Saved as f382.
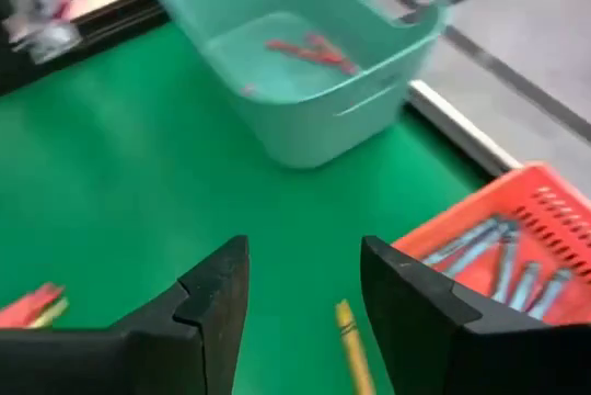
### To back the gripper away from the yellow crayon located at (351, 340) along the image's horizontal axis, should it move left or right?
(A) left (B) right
(A)

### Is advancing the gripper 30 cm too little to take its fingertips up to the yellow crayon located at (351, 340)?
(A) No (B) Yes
(A)

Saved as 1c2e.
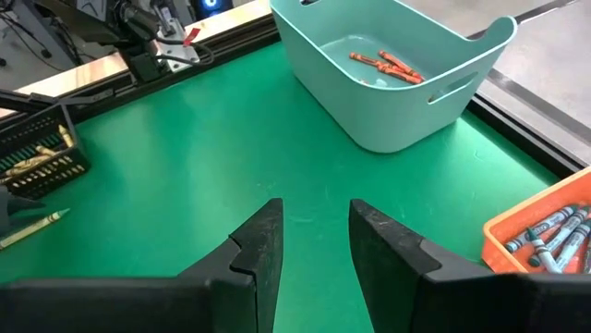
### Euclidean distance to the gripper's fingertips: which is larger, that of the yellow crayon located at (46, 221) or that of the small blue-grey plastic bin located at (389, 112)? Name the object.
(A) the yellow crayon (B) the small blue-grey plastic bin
(A)

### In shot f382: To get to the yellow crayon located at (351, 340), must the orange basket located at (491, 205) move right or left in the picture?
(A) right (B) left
(B)

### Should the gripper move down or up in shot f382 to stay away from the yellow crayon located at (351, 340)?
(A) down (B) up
(B)

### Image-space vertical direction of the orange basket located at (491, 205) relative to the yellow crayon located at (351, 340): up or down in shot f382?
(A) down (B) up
(B)

